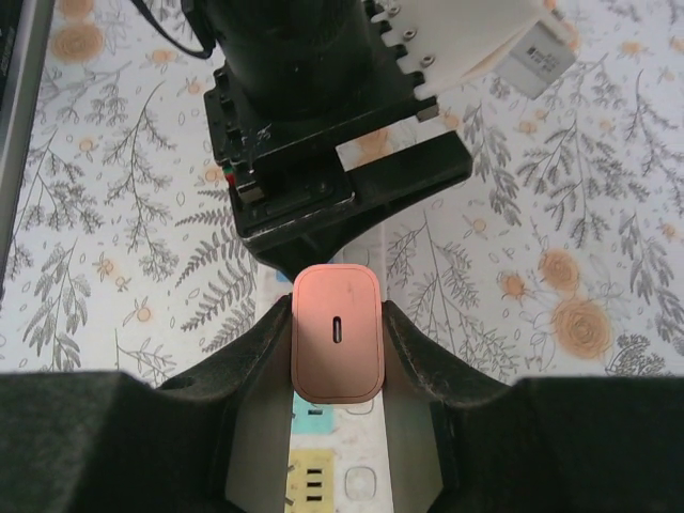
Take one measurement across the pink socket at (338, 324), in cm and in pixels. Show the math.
True size ~ 4.2 cm
Opposite edges: (338, 264), (338, 402)
Size in pixels = 402 - 264 = 138 px
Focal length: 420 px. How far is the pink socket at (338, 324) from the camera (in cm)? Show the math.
Distance = focal length * true size / size in pixels = 420 * 4.2 / 138 = 12.8 cm
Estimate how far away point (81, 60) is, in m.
0.33
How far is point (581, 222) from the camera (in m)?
0.31
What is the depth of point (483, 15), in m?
0.16
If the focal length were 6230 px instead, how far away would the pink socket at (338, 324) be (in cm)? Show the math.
Distance = focal length * true size / size in pixels = 6230 * 4.2 / 138 = 189.6 cm
